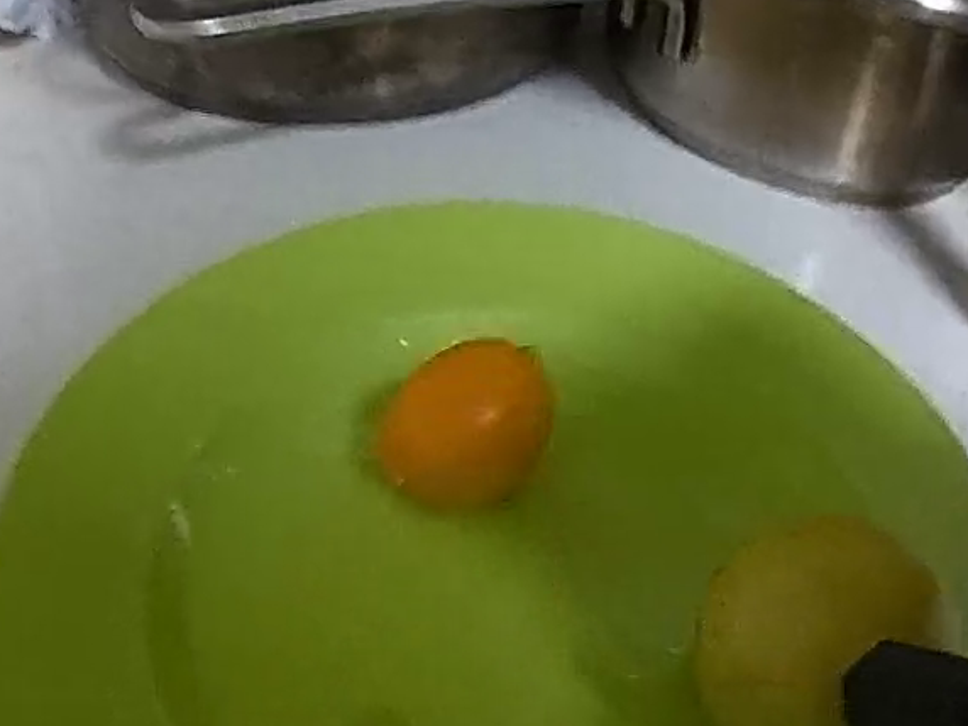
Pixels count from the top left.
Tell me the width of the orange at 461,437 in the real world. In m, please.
0.033

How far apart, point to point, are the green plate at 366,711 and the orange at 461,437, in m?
0.060

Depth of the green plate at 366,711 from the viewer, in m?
0.198

